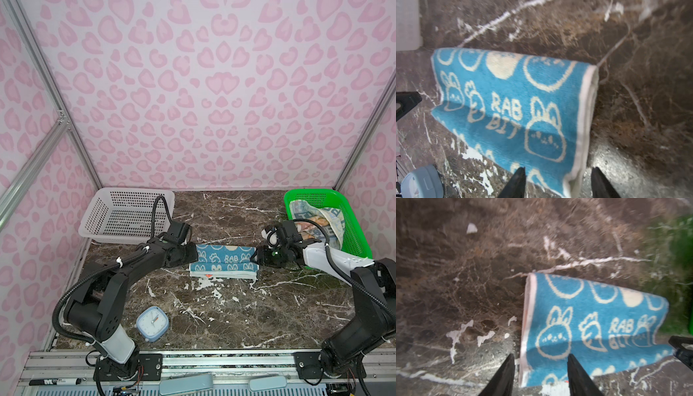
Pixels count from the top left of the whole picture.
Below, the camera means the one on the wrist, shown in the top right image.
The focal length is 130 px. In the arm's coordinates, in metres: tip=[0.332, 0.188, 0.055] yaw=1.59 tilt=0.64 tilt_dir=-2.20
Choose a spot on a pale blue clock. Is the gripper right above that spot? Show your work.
Pale blue clock: at (422, 189)
Where the gripper would land: (566, 163)
Error right in the image: about -0.344 m
Error up in the image: about -0.151 m
Image right, in the arm's axes = (cos(yaw), sin(yaw)) = (cos(1.59), sin(1.59)) = (-0.019, 1.000)
Image up, in the arm's axes = (-sin(yaw), cos(yaw)) = (-1.000, -0.019)
Move = error right * image right + error up * image up = -0.344 * (-0.019, 1.000) + (-0.151) * (-1.000, -0.019) = (0.158, -0.341) m
Target = tip + move = (0.332, 0.188) + (0.158, -0.341) = (0.490, -0.153) m
Distance to move = sqrt(0.158^2 + (-0.341)^2) = 0.376 m
Lined up (within 0.02 m)? 0.376 >= 0.02, so no
